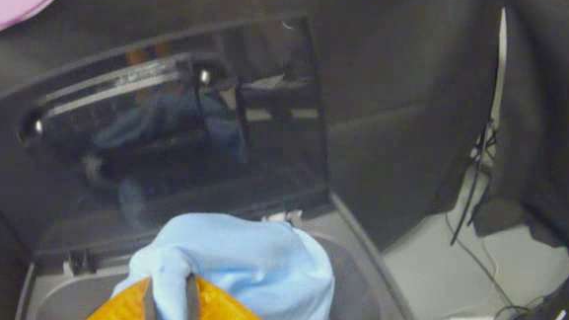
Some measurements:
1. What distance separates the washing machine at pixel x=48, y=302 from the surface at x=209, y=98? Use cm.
Around 30 cm.
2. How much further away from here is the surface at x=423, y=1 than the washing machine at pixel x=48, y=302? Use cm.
About 28 cm.
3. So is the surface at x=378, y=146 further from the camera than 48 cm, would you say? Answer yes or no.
yes
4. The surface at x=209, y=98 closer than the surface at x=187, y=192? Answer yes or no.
yes
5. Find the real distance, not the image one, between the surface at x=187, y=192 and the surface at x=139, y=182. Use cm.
That's roughly 5 cm.
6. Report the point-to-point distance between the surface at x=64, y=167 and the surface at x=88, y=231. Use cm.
The distance is about 9 cm.
